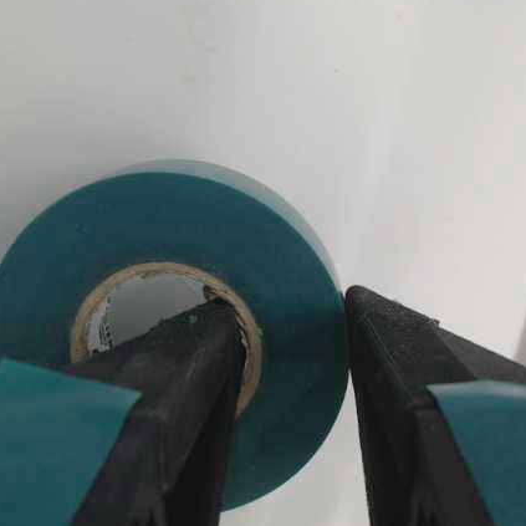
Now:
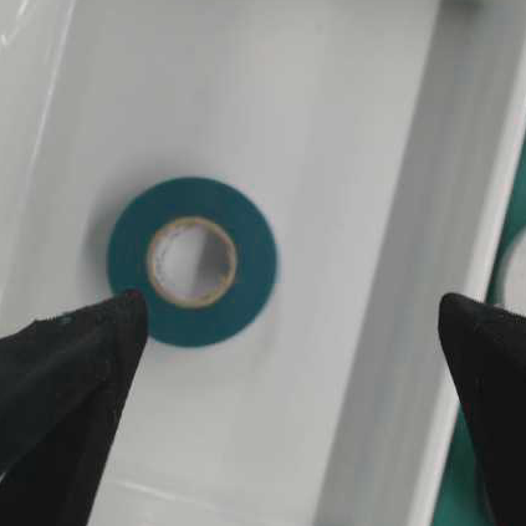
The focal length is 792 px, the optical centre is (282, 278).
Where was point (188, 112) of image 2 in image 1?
[176, 52]
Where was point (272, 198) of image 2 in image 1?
[329, 221]
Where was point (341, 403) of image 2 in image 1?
out of view
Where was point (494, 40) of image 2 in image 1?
out of view
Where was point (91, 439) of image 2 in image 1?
on the gripper
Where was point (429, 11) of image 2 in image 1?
out of view
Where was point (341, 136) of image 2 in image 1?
[464, 108]
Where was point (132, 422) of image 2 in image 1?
out of view
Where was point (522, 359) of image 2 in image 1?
on the gripper
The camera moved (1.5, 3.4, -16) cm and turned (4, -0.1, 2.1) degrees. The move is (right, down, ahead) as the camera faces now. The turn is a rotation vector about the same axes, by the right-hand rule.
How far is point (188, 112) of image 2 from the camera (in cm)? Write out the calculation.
Same point in image 1: (176, 52)
Lens distortion: small
With the camera's turn undone = (176, 52) rotated by (-4, 0.1, -2.1) degrees = (172, 115)
Parallax in x = 172 - 188 = -16 px
Pixels from centre = 172 - 282 = -110 px
Depth = (focal length · move right - pixels from centre · move ahead) / parallax = (792 · 1.5 - (-110) · (-16)) / (-16) = (1188 - 1760) / (-16) = -572 / (-16) = 35.8 cm
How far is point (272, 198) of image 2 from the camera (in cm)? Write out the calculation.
Same point in image 1: (329, 221)
Lens distortion: small
With the camera's turn undone = (329, 221) rotated by (-4, 0.1, -2.1) degrees = (329, 275)
Parallax in y = 275 - 198 = 77 px
Pixels from centre = 275 - 278 = -3 px
Depth = (focal length · move down - pixels from centre · move ahead) / parallax = (792 · 3.4 - (-3) · (-16)) / 77 = (2692.8 - 48) / 77 = 2644.8 / 77 = 34.3 cm
